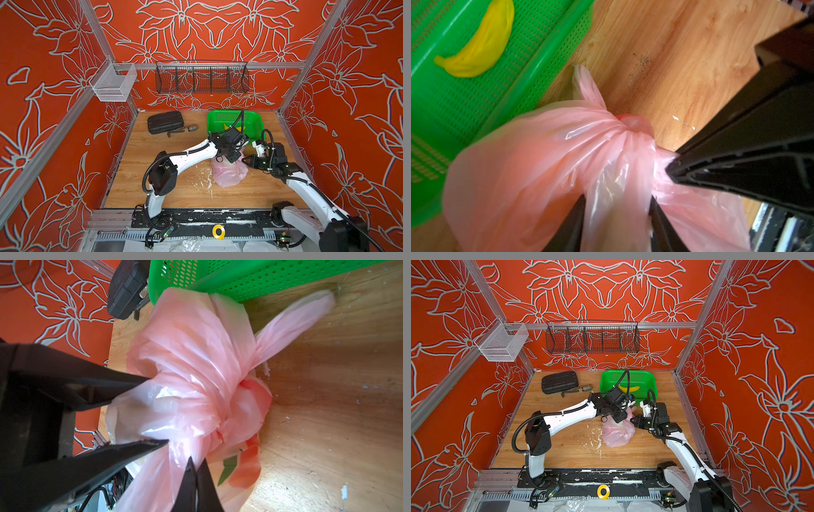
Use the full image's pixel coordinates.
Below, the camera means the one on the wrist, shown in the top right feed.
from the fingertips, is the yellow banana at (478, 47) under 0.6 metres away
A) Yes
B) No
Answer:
A
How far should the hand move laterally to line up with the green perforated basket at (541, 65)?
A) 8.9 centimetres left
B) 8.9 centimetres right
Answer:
A
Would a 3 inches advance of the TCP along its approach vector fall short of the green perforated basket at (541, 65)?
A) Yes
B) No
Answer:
A
